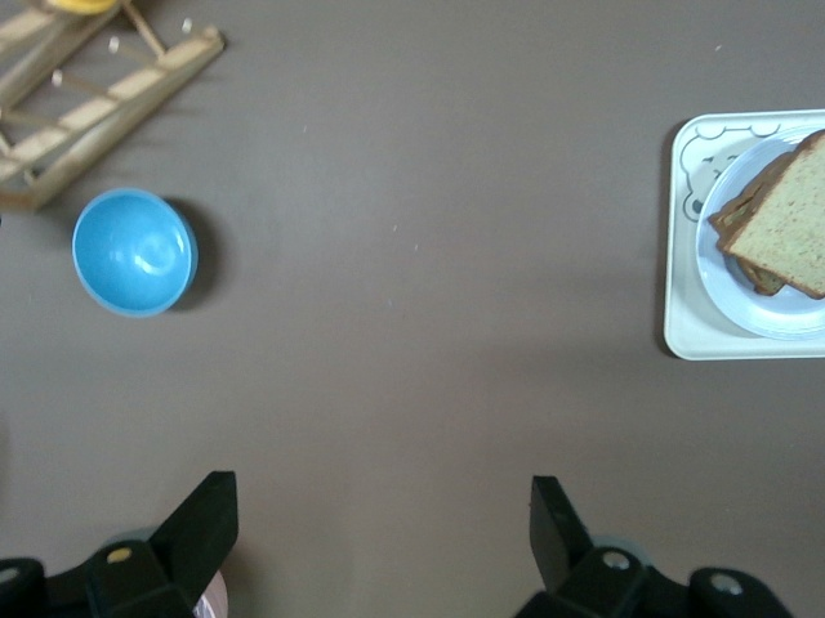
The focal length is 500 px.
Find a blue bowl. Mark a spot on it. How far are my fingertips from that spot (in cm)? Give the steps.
Where the fingertips would meet: pixel (385, 503), depth: about 16.4 cm
Blue bowl: pixel (133, 245), depth: about 58.0 cm
Ahead = object depth - fingertip depth = 58.0 - 16.4 = 41.6 cm
Right of the fingertips: about -32.1 cm
Down from the fingertips: about -14.3 cm
Distance = sqrt(ahead^2 + right^2 + down^2) = sqrt(41.6^2 + (-32.1)^2 + (-14.3)^2) = 54.5 cm
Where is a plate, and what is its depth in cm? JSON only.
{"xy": [789, 316], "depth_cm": 56.2}
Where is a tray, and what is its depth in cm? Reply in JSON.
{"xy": [712, 140], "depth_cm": 54.1}
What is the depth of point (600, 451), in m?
0.601
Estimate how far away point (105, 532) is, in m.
0.655
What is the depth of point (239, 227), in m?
0.585
